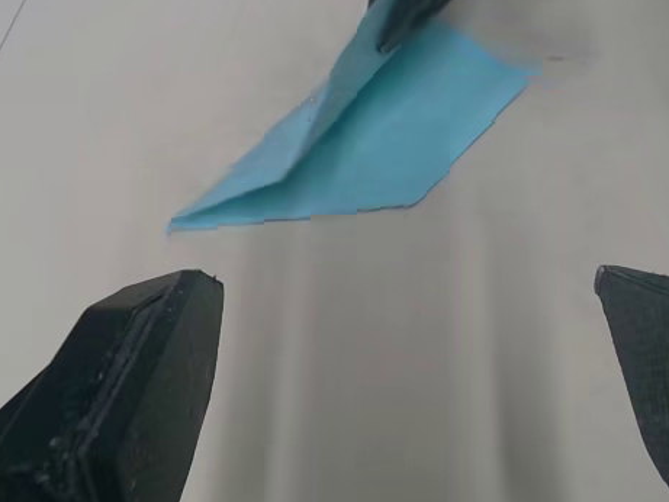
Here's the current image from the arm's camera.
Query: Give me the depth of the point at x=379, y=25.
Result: It's about 8.2 in away.
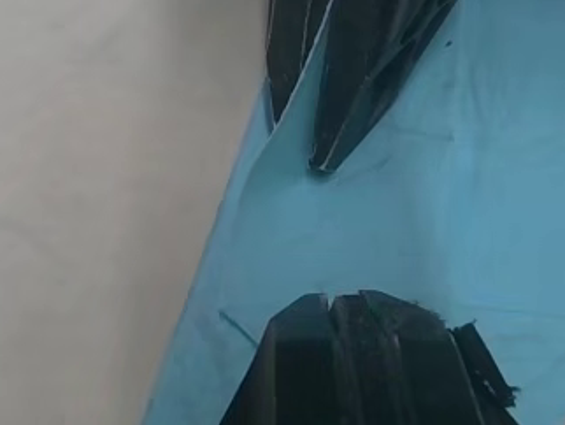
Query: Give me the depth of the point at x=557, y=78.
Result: It's about 4.6 in away.
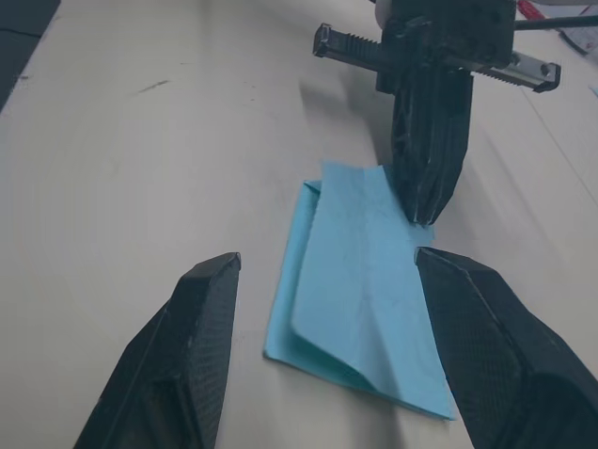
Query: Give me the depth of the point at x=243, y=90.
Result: It's about 6.8 in away.
